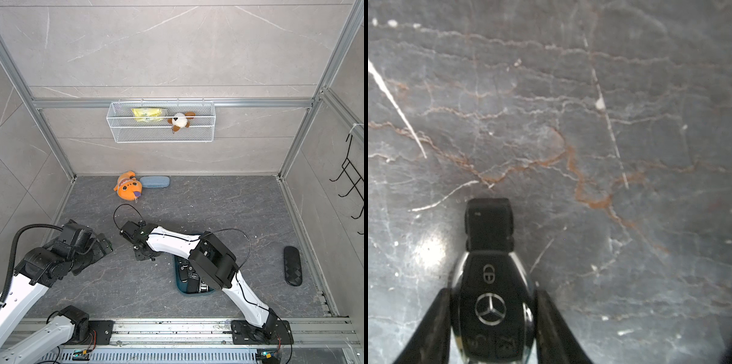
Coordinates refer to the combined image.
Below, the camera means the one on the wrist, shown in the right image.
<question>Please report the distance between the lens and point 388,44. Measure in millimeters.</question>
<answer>~68 mm.</answer>
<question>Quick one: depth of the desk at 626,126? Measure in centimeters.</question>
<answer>~9.5 cm.</answer>
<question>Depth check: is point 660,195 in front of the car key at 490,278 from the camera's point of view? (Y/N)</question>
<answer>N.</answer>
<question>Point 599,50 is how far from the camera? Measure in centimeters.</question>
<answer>~8.8 cm.</answer>
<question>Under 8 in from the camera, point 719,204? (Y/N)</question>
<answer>Y.</answer>
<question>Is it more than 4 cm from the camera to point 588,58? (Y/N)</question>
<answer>Y.</answer>
